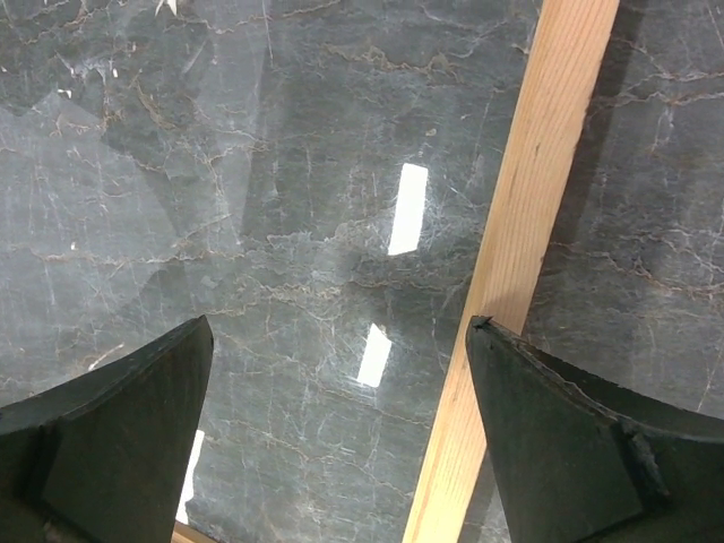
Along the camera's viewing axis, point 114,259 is 23 centimetres out.
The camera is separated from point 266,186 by 20 centimetres.
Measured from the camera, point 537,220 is 15 centimetres away.
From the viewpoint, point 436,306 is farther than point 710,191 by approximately 4 centimetres.
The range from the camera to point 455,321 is 18 centimetres.
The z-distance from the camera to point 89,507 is 8 centimetres.
